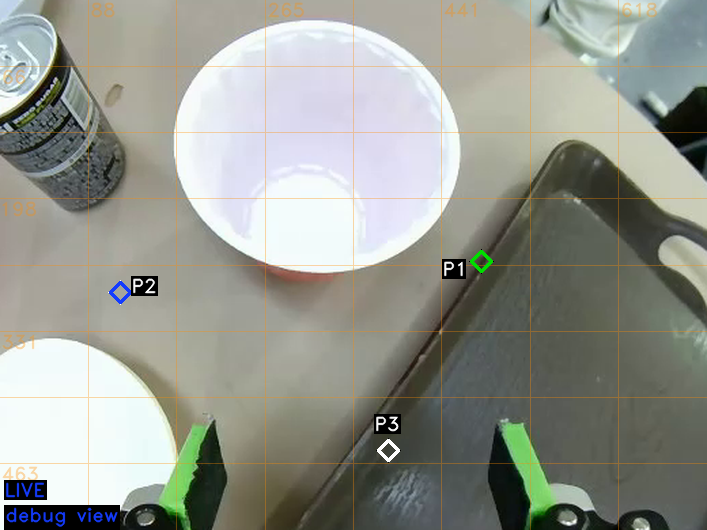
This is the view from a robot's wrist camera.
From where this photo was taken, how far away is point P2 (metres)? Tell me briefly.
Its depth is about 0.239 m.
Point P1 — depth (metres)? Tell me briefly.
About 0.246 m from the camera.
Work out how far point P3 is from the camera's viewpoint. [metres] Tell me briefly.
Depth: 0.238 m.
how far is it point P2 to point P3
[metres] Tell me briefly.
roughly 0.162 m
